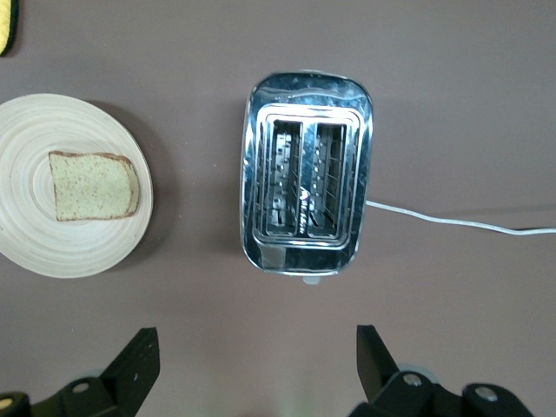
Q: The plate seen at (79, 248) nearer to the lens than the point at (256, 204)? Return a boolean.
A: false
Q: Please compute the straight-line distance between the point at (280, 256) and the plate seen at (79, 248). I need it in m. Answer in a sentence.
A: The straight-line distance between the point at (280, 256) and the plate seen at (79, 248) is 0.383 metres.
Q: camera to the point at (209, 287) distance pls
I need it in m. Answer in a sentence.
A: The photo places the point at (209, 287) at a depth of 0.621 metres.
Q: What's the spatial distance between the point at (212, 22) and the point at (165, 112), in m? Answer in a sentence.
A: Between the point at (212, 22) and the point at (165, 112), the distance is 0.163 metres.
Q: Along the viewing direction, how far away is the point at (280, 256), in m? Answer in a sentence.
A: The depth of the point at (280, 256) is 0.419 metres.
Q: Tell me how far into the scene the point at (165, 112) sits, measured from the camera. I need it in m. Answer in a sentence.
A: The camera depth at the point at (165, 112) is 0.562 metres.
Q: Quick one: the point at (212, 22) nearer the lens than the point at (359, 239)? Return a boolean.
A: false
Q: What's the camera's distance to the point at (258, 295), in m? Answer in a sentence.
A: The camera is separated from the point at (258, 295) by 0.626 metres.
